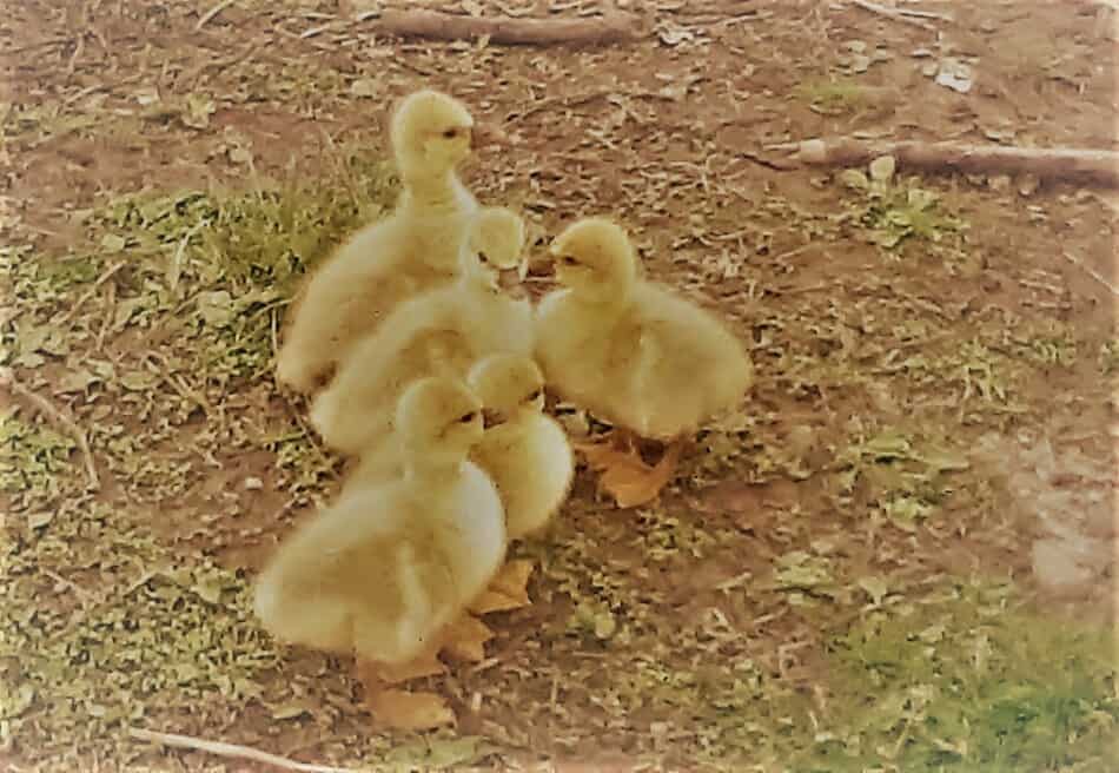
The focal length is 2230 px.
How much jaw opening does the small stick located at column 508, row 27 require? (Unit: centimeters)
2.1
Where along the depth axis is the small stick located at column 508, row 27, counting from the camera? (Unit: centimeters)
178.9
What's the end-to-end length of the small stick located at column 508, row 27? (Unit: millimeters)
210
